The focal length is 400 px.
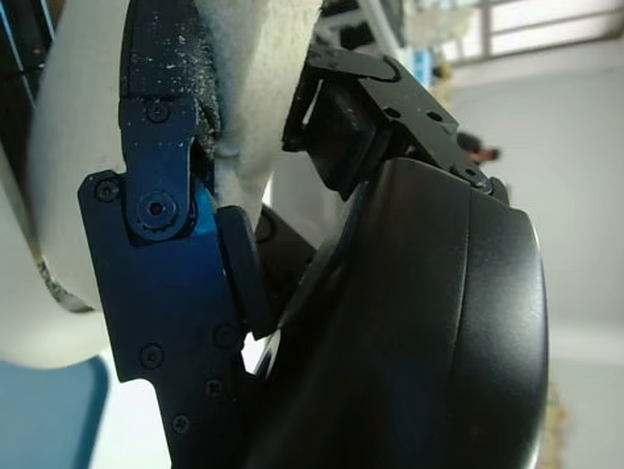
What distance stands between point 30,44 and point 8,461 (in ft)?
0.91

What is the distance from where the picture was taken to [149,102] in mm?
68

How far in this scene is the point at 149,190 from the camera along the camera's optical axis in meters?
0.07

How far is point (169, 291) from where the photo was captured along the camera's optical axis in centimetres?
6.5

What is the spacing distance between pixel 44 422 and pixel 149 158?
307mm

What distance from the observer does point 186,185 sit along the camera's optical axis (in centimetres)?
6.7

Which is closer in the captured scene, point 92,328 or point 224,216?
point 224,216

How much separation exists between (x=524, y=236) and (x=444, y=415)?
37 millimetres

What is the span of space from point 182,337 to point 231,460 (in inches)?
0.84

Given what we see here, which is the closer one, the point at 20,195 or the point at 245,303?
the point at 245,303

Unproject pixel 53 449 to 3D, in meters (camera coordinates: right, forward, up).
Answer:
(-0.198, 0.276, -0.166)

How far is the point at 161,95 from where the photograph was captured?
0.07m

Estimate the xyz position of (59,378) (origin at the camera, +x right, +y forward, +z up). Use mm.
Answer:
(-195, 281, -112)

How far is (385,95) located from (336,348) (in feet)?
0.24

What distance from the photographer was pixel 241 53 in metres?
0.08

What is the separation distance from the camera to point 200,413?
64mm

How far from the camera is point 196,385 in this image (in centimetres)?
6.4

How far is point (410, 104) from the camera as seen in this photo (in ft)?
0.35

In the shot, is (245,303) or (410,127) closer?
(245,303)

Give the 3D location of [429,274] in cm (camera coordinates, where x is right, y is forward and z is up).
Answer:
(1.8, 6.3, -0.6)

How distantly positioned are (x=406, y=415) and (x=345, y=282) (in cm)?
2.0

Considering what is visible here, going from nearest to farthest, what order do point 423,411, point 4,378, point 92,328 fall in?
point 423,411, point 92,328, point 4,378

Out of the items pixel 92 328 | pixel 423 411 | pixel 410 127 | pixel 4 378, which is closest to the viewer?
pixel 423 411
